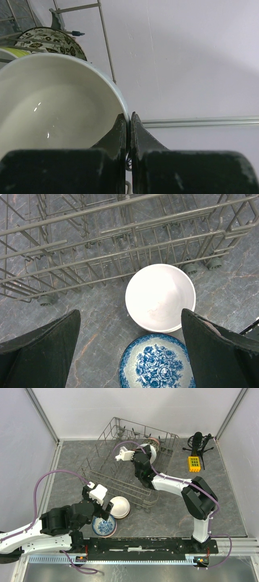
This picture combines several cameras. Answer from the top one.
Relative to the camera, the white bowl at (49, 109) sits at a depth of 18cm.
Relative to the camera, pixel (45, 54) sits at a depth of 12cm.
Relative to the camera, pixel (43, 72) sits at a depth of 15cm.
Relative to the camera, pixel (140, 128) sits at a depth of 11cm.
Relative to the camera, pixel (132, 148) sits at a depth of 8cm.
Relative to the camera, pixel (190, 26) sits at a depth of 41cm.
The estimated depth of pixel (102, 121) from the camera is 18cm.
